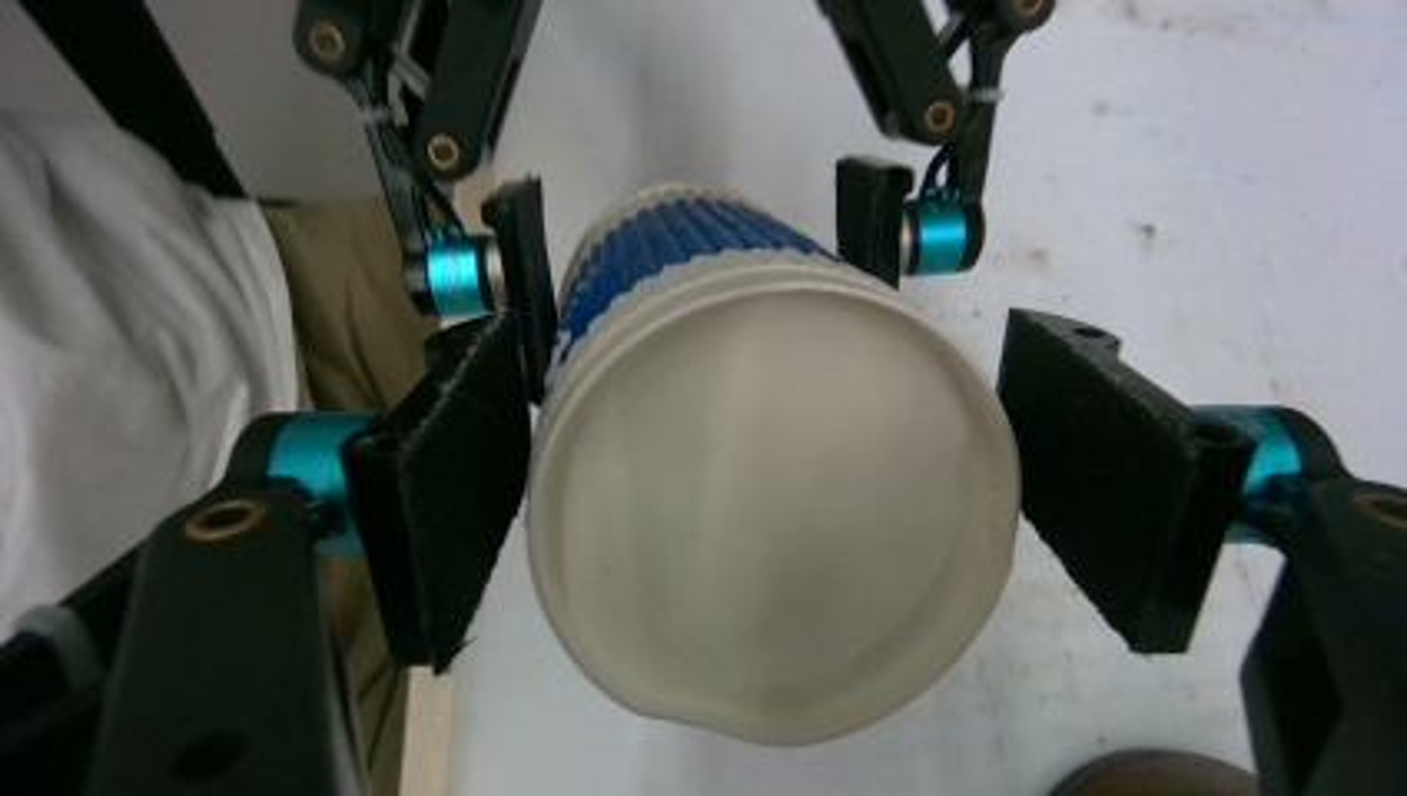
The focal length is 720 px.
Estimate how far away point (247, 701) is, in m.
0.047
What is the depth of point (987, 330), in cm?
26.8
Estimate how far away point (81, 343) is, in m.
0.232
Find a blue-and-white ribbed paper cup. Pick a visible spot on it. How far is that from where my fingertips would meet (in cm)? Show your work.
Where the fingertips would meet: pixel (760, 439), depth: about 11.2 cm
Blue-and-white ribbed paper cup: pixel (774, 482), depth: about 8.4 cm
Ahead = object depth - fingertip depth = 8.4 - 11.2 = -2.8 cm
Right of the fingertips: about 0.0 cm
Down from the fingertips: about 0.3 cm
Distance = sqrt(ahead^2 + right^2 + down^2) = sqrt((-2.8)^2 + 0.0^2 + 0.3^2) = 2.8 cm
